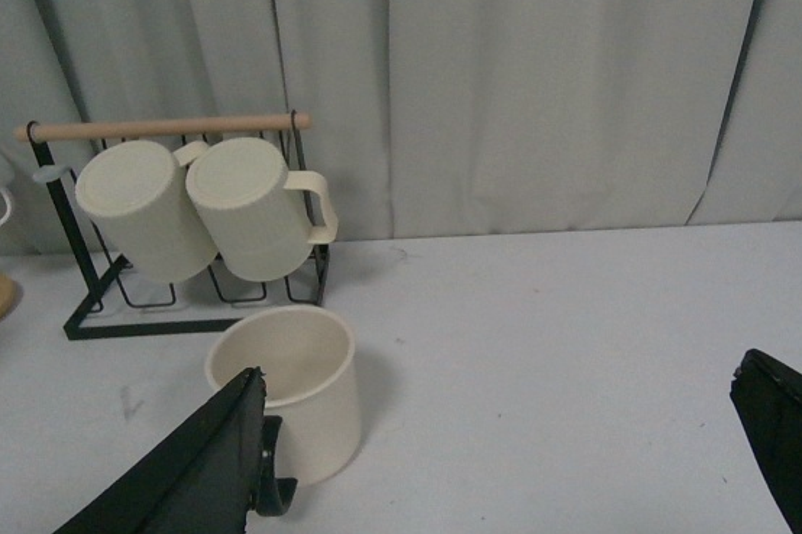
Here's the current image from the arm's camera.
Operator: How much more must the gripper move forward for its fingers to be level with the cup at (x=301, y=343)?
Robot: Roughly 25.1 centimeters.
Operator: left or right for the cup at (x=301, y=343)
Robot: Left.
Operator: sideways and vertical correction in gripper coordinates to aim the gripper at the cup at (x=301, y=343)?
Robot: Left 10.2 centimeters and down 20.6 centimeters.
